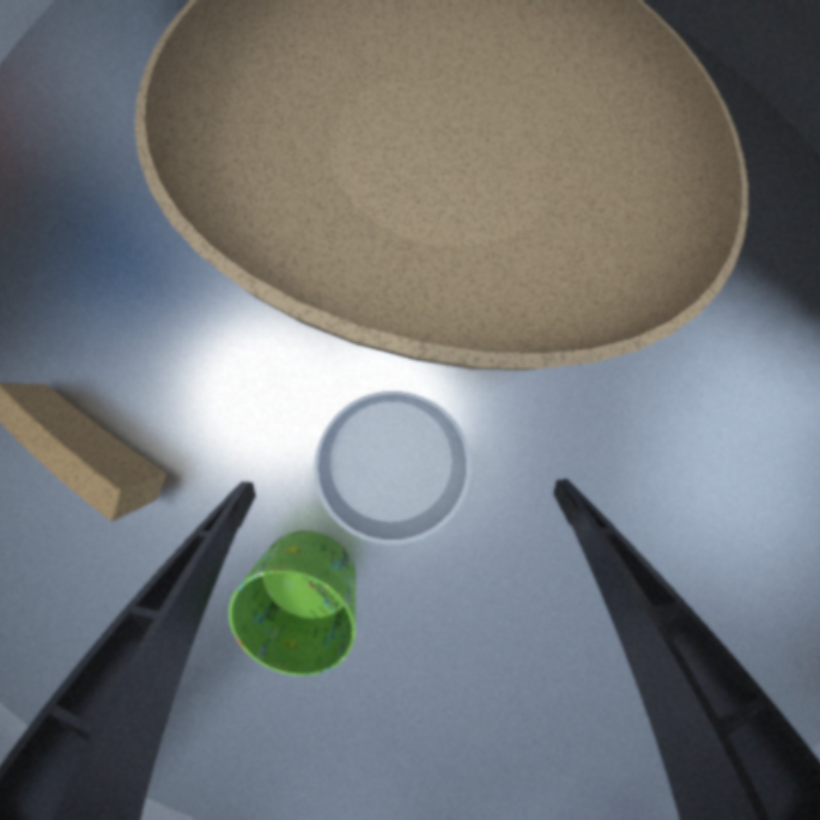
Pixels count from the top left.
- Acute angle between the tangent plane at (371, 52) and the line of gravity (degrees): 61
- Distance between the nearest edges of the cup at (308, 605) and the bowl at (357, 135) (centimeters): 7.8
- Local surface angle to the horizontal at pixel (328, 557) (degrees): 88
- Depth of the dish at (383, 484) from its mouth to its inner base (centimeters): 1.5
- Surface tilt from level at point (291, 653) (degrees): 89
